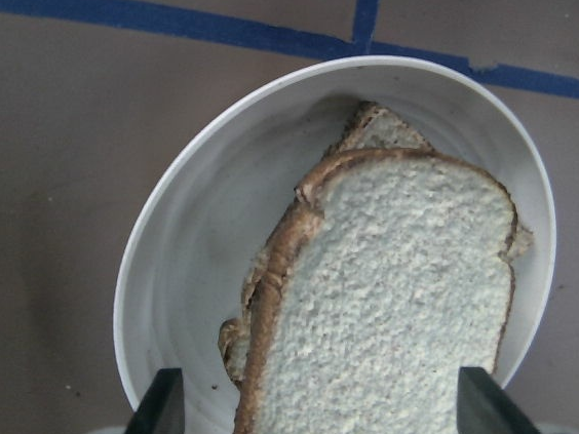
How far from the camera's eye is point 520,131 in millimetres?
198

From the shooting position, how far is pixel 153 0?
0.541 ft

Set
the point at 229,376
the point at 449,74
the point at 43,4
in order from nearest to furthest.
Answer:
1. the point at 43,4
2. the point at 449,74
3. the point at 229,376

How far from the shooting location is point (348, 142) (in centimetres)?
18.4

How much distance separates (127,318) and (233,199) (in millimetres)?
60

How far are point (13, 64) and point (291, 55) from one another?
9.8 centimetres

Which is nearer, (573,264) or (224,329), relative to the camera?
(224,329)

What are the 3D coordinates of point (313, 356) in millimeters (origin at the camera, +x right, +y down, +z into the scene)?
(9, 52, 180)

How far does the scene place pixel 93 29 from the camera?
0.161 metres

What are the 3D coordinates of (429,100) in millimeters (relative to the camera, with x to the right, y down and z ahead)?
(56, -47, 191)

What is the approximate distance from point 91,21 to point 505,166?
17.7 cm

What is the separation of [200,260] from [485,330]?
122 millimetres

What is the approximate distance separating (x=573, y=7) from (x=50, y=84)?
0.748 feet

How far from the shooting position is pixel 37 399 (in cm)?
19.4

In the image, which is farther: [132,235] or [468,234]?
[468,234]

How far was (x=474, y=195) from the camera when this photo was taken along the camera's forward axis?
0.188m

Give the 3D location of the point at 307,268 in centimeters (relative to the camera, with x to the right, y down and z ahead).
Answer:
(0.6, 1.9, 17.3)

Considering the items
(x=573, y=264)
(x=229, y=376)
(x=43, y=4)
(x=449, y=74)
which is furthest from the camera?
(x=573, y=264)

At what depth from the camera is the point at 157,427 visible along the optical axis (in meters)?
0.117

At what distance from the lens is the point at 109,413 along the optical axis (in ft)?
0.678

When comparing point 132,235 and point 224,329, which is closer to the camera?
point 132,235

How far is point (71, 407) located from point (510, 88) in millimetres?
242

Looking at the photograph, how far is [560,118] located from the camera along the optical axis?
0.783 feet
